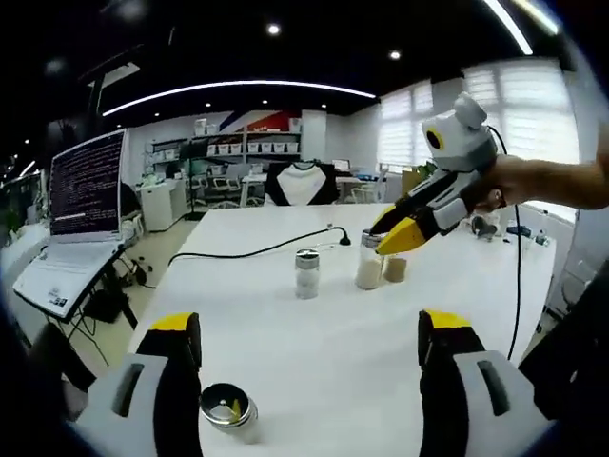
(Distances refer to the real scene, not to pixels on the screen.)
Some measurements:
The distance from the point at <446, 117> to the point at <442, 167> is 0.068 metres.
Out of the point at <472, 286> and the point at <467, 225>, closest to the camera is the point at <472, 286>.
Along the camera's viewing axis, the point at <442, 167> is 0.196 metres out.
